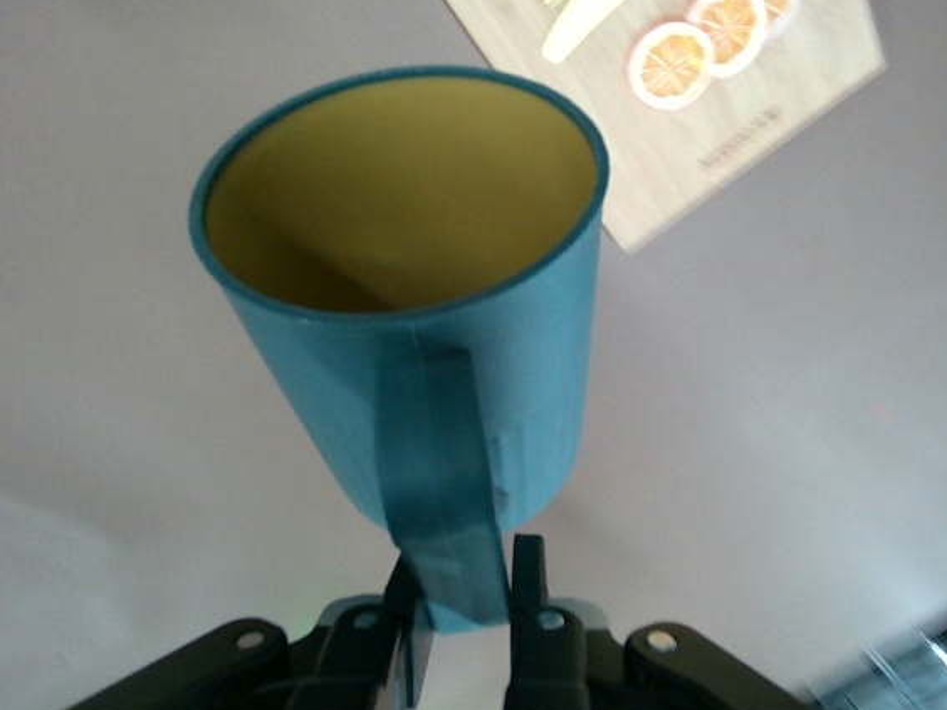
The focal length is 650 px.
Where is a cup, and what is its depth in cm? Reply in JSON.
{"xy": [398, 225], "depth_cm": 17.2}
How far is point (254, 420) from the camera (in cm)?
56.1
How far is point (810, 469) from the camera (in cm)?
79.3
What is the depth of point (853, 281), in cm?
63.1
